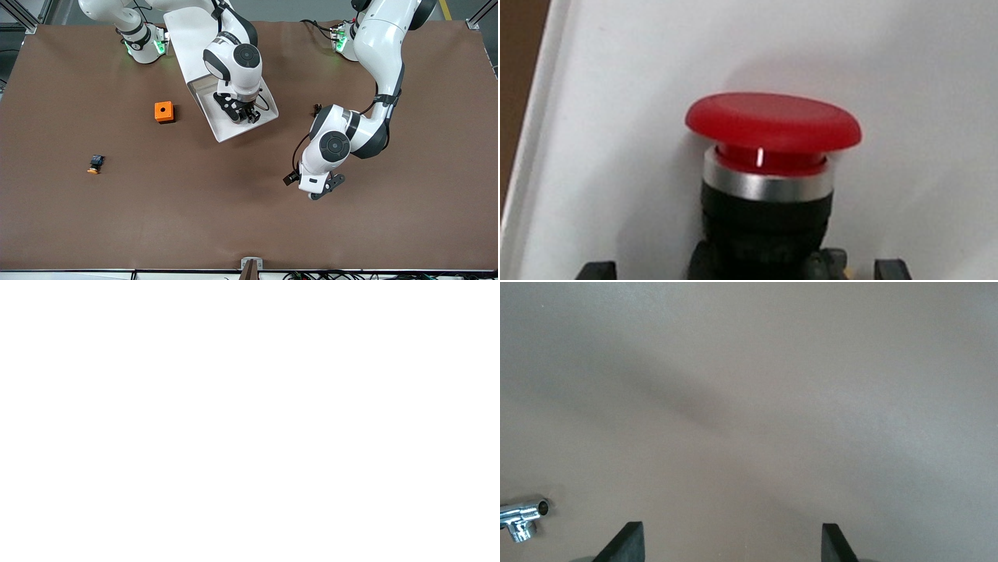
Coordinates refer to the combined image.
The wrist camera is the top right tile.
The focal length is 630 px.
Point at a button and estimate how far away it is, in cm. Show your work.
Location: (772, 123)
Edge pixels: (692, 130), (859, 139)
Size in pixels = sqrt((859 - 692)**2 + (139 - 130)**2) = 167 px
True size ~ 3.6 cm
Distance from the camera = focal length * true size / size in pixels = 630 * 3.6 / 167 = 13.6 cm
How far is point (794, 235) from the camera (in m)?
0.134
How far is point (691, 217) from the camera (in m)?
0.163
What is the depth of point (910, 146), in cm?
16.4
